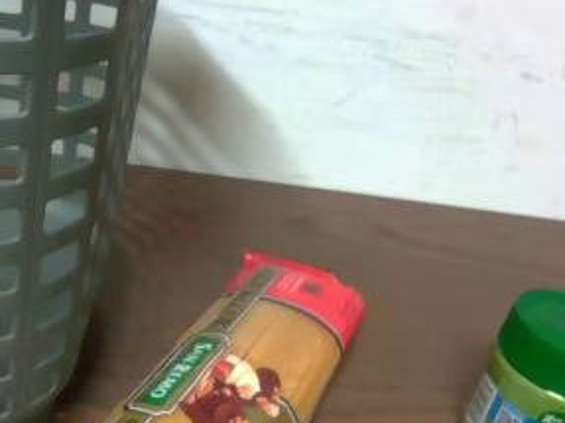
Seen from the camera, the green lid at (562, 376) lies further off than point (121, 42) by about 12 centimetres.
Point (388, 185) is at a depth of 65 centimetres.
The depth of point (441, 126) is 62 centimetres.
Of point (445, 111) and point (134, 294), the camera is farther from point (445, 111).
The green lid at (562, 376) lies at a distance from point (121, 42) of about 25 centimetres.
